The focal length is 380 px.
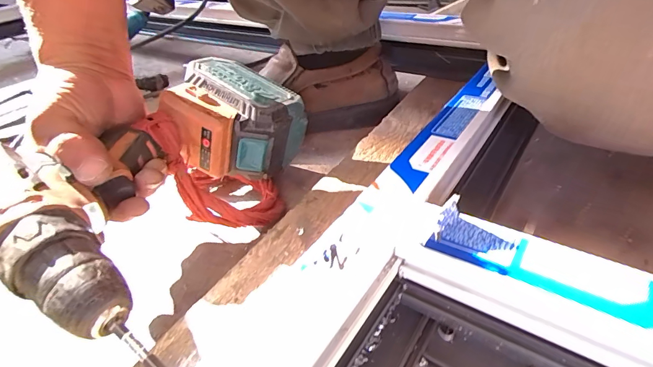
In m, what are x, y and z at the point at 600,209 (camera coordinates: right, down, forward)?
(0.225, 0.021, 0.314)

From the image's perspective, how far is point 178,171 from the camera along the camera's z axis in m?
0.29

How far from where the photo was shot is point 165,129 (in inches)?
11.83

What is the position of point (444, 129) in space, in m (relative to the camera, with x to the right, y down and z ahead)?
(0.073, -0.034, 0.235)

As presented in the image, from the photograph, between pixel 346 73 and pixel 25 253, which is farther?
pixel 346 73

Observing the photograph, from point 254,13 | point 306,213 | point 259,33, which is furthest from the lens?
point 259,33

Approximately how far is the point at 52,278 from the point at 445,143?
216 mm

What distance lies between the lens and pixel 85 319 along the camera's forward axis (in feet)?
0.59

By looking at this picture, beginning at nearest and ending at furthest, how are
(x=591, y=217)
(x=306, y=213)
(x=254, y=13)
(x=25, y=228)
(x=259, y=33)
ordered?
(x=25, y=228) → (x=306, y=213) → (x=591, y=217) → (x=254, y=13) → (x=259, y=33)

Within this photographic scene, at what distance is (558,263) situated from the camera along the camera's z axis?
0.15m

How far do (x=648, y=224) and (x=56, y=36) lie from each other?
1.527ft

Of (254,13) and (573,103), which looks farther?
(254,13)

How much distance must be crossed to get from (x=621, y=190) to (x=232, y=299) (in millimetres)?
338

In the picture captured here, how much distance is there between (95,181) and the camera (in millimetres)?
239

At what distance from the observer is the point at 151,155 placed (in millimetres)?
288

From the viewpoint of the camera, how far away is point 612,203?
1.051 feet

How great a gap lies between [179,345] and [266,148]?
6.92 inches

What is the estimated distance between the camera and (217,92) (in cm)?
32.8

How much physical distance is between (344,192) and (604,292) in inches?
6.99

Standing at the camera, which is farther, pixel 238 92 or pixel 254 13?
pixel 254 13

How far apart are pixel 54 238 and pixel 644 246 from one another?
38.4 cm

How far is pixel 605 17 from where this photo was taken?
0.14 metres

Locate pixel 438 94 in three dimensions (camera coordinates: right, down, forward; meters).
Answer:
(0.118, -0.093, 0.400)
